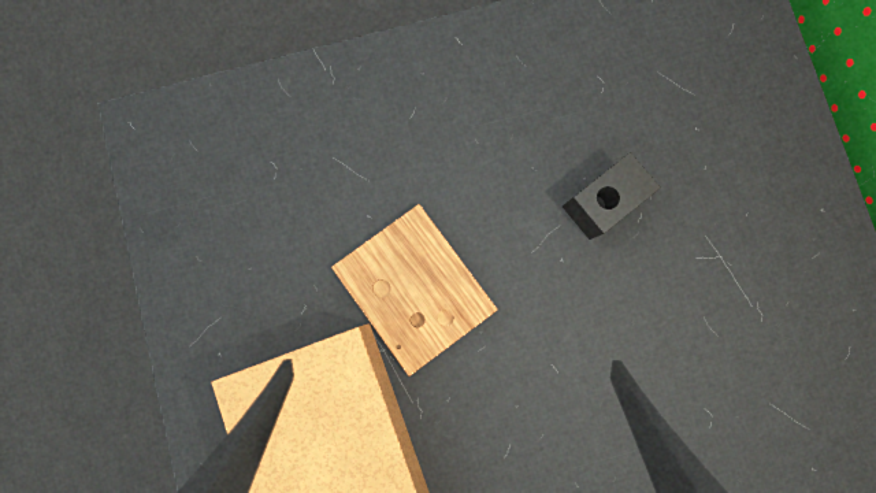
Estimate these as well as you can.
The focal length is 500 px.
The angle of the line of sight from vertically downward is 7 degrees.
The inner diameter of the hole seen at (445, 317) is 16 mm.
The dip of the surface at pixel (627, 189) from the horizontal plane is 0 degrees.
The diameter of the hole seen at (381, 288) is 18 mm.
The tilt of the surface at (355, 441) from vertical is 90 degrees.
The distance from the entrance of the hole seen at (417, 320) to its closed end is 10 mm.
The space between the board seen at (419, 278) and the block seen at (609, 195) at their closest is 116 mm.
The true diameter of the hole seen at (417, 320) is 15 mm.
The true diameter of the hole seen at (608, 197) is 22 mm.
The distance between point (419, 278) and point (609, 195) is 202 mm.
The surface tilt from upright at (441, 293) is 90 degrees.
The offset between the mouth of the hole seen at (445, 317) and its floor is 5 mm.
